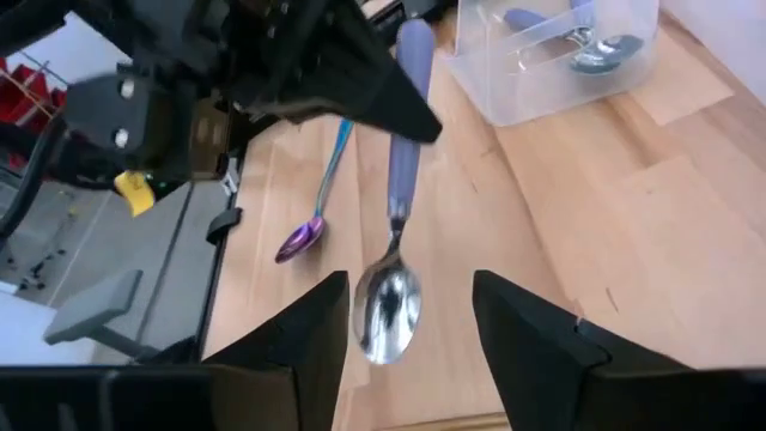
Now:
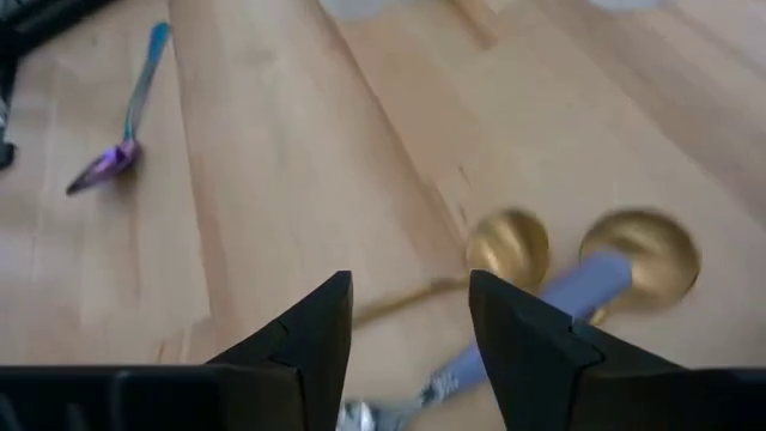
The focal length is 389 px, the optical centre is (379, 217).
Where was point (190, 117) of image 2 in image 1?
[365, 203]
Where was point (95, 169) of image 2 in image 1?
[294, 240]
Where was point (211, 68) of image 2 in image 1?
[384, 160]
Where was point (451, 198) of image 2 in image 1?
[596, 321]
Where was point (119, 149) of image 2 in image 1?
[310, 224]
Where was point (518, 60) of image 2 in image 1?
[684, 182]
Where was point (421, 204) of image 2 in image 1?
hidden
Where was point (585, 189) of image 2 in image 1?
[759, 343]
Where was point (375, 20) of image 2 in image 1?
[531, 127]
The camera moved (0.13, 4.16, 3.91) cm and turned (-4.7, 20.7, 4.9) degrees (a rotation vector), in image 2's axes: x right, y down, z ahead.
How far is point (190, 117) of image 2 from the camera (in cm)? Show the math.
Match in image 1: (365, 203)
Lens distortion: small
With the camera's turn undone = (365, 203) rotated by (4.7, -20.7, -4.9) degrees = (213, 176)
Parallax in y = 176 − 117 = 59 px
Pixels from centre = 176 − 217 = -41 px
Depth = (focal length × move down − pixels from centre × move ahead) ÷ parallax = (389 × 4.16 − (-41) × 3.91) ÷ 59 = (1618.24 − (-160.31)) ÷ 59 = 1778.55 ÷ 59 = 30.1 cm
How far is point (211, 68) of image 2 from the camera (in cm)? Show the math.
Match in image 1: (384, 160)
Lens distortion: small
With the camera's turn undone = (384, 160) rotated by (4.7, -20.7, -4.9) degrees = (230, 128)
Parallax in y = 128 − 68 = 60 px
Pixels from centre = 128 − 217 = -89 px
Depth = (focal length × move down − pixels from centre × move ahead) ÷ parallax = (389 × 4.16 − (-89) × 3.91) ÷ 60 = (1618.24 − (-347.99)) ÷ 60 = 1966.23 ÷ 60 = 32.8 cm
